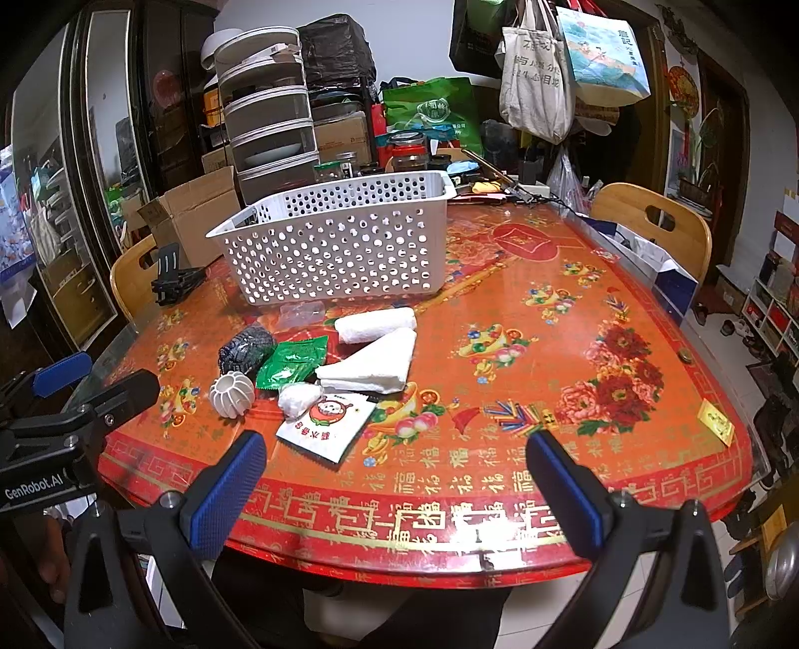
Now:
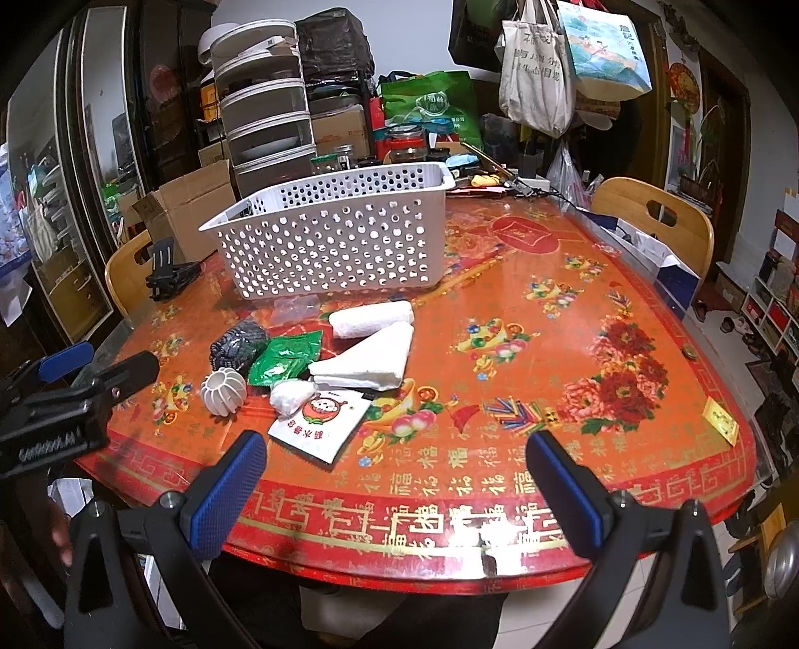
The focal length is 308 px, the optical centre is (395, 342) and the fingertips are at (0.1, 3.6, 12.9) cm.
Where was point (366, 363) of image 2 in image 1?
[371, 367]
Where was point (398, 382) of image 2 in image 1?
[401, 386]
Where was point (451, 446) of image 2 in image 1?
[452, 446]
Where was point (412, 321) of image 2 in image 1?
[414, 327]
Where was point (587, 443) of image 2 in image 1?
[583, 443]
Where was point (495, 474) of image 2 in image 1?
[495, 473]
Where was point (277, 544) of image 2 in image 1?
[285, 541]
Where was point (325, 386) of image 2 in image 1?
[331, 389]
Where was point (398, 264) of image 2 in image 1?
[401, 271]
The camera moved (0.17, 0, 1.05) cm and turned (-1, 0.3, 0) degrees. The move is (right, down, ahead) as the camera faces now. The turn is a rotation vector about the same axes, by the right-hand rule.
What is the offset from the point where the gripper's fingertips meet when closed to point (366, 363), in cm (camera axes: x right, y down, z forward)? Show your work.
In image 1: (371, 367)
Lens distortion: small
With the camera's turn undone = (371, 367) rotated by (1, -0.3, 0) degrees = (369, 362)
Disparity in x = 369 - 366 = 3 px, too small to triangulate
Depth ≈ 24.3 cm
Right of the camera = (x - centre x) * depth / focal length = (366 - 395) * 24.3 / 308 = -2.3 cm
Down from the camera = (y - centre y) * depth / focal length = (363 - 342) * 24.3 / 308 = 1.7 cm
Offset = (right, down, depth) - fingertips = (-2.3, 1.7, 24.3) - (0.1, 3.6, 12.9) = (-2.4, -1.9, 11.4) cm
Between the fingers? no
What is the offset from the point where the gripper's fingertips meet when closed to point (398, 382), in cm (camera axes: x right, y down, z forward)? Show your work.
In image 1: (401, 386)
Lens distortion: small
With the camera's turn undone = (401, 386) rotated by (1, -0.3, 0) degrees = (399, 381)
Disparity in x = 399 - 398 = 1 px, too small to triangulate
Depth ≈ 23.5 cm
Right of the camera = (x - centre x) * depth / focal length = (398 - 395) * 23.5 / 308 = 0.2 cm
Down from the camera = (y - centre y) * depth / focal length = (382 - 342) * 23.5 / 308 = 3.1 cm
Offset = (right, down, depth) - fingertips = (0.2, 3.1, 23.5) - (0.1, 3.6, 12.9) = (0.1, -0.5, 10.6) cm
Between the fingers? no
